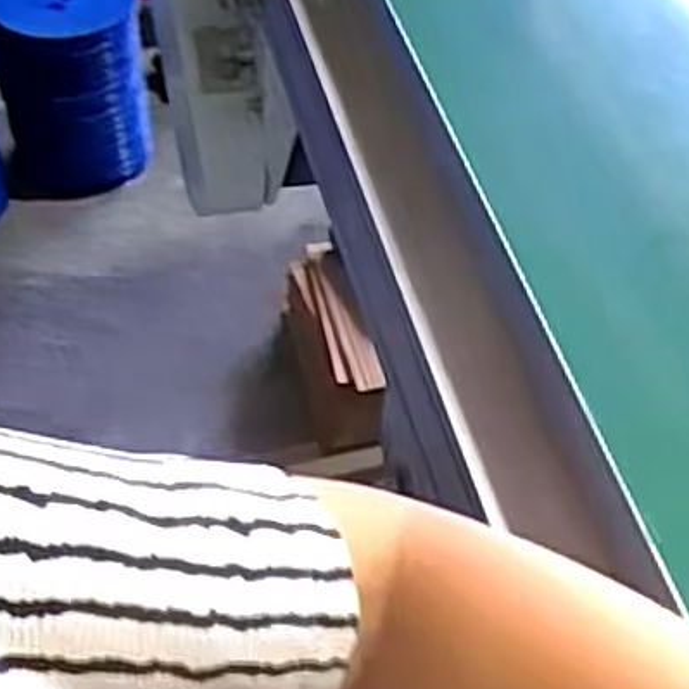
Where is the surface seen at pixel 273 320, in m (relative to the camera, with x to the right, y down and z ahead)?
(-0.085, -0.029, 1.373)

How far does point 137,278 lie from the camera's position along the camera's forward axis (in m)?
1.432

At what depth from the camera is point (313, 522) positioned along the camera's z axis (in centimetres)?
31.9

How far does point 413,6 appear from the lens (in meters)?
0.880

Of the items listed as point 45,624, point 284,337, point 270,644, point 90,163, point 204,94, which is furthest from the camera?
point 90,163

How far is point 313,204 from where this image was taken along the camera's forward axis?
4.656 ft

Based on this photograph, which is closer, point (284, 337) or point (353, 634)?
point (353, 634)

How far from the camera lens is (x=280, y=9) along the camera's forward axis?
30.58 inches

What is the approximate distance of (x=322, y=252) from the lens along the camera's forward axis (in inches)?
49.92

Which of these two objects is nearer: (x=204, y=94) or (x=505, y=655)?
(x=505, y=655)

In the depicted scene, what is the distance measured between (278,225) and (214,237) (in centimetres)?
8.3

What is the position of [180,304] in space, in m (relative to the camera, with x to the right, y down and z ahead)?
(-0.203, -0.049, 1.415)

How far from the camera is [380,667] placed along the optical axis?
320 millimetres

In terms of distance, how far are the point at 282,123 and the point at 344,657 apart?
59.7 centimetres

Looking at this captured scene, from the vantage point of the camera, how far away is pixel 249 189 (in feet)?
3.033

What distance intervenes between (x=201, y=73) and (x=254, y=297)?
523 mm

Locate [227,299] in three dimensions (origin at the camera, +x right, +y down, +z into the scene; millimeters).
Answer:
(-146, -55, 1417)

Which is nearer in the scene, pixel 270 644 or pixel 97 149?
pixel 270 644

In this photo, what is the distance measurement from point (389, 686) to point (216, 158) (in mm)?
677

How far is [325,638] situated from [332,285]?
98.9 centimetres

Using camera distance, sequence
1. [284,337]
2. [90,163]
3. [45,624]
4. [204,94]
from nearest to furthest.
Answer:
[45,624]
[204,94]
[284,337]
[90,163]

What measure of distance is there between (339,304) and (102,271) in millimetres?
345

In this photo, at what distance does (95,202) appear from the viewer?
1.519 meters
